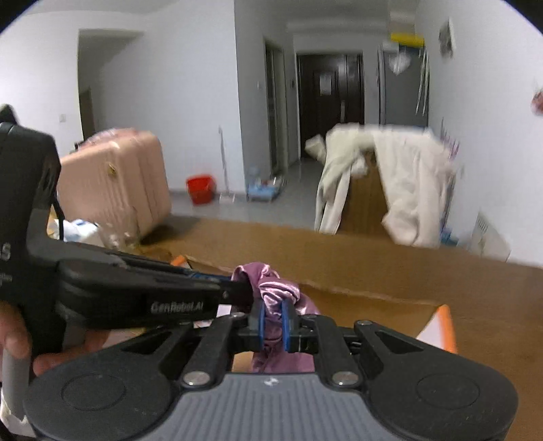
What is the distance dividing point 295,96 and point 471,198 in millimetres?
3753

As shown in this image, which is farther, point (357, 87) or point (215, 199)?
point (357, 87)

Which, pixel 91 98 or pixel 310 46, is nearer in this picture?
pixel 91 98

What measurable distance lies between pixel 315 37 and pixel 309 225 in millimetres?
3642

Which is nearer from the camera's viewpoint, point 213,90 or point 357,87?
point 213,90

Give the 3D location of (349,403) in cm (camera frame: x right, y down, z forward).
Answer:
(1.7, 3.5, 4.6)

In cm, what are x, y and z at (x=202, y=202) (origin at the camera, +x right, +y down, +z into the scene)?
(-82.2, -49.3, 284.3)

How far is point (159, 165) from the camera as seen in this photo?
0.52 m

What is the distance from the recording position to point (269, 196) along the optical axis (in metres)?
2.78

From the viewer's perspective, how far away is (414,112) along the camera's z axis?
214.5 cm

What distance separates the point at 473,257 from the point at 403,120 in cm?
252.2

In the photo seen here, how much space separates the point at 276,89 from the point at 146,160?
11.824 ft

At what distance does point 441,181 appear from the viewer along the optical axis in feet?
2.50

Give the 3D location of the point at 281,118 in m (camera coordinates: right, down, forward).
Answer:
(0.125, -1.989, 3.645)

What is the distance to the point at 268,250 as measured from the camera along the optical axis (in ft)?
1.55

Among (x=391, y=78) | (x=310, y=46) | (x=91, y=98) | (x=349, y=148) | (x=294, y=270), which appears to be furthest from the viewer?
(x=310, y=46)

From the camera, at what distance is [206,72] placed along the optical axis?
2222 millimetres

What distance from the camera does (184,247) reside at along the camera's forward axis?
19.75 inches

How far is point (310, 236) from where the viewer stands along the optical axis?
50.9 cm

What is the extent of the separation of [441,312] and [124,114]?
12.932ft

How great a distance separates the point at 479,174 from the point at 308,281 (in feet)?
4.47

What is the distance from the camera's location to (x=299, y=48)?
11.508 feet

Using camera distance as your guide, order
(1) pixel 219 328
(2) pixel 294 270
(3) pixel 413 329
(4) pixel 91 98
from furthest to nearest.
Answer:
1. (4) pixel 91 98
2. (2) pixel 294 270
3. (3) pixel 413 329
4. (1) pixel 219 328
